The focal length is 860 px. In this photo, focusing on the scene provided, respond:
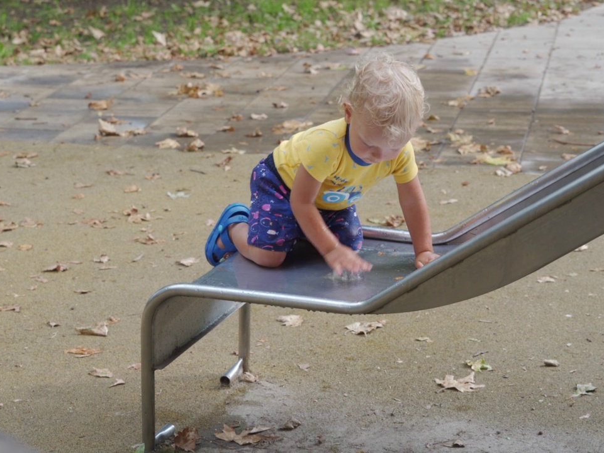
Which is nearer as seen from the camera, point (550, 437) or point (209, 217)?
point (550, 437)

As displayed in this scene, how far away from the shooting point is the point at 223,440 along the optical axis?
10.4ft

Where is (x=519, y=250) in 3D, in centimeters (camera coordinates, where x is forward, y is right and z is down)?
(246, 62, 7)

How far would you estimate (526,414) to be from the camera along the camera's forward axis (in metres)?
3.30

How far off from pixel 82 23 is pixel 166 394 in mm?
8951

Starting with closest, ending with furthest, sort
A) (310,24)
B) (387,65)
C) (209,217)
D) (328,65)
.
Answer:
1. (387,65)
2. (209,217)
3. (328,65)
4. (310,24)

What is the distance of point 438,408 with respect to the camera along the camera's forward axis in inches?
133

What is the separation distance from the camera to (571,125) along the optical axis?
6.95m

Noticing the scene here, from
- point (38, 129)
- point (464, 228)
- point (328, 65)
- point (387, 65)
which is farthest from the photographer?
point (328, 65)

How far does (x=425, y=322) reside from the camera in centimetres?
413

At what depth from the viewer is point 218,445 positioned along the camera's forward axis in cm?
314

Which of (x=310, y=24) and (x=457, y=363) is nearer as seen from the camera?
(x=457, y=363)

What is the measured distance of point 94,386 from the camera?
358 centimetres

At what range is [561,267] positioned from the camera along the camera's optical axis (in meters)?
4.66

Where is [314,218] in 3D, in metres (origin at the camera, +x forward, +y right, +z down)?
(3.04, 0.05, -0.03)

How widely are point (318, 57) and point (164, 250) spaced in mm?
5366

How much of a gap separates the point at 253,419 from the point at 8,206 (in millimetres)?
3027

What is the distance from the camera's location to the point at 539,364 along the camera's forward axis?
3.68m

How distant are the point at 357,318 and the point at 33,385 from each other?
5.02 feet

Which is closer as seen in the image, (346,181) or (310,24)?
(346,181)

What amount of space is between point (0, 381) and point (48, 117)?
14.8 ft

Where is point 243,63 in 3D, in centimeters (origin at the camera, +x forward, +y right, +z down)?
(958, -65, -180)

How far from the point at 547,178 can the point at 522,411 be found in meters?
0.91
